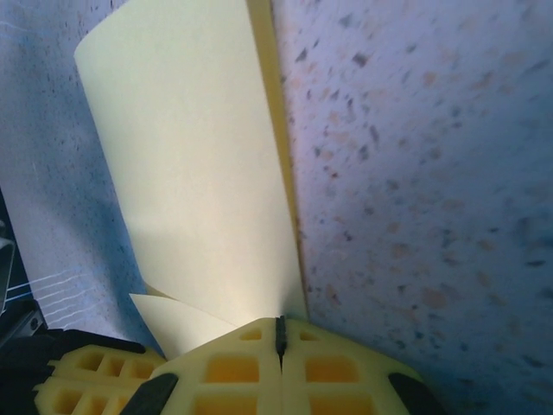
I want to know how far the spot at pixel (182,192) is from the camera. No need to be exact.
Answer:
5 inches
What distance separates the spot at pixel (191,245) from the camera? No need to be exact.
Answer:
5 inches
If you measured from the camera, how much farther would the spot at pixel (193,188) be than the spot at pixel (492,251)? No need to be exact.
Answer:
2 inches
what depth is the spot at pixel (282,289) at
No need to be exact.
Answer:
4 inches
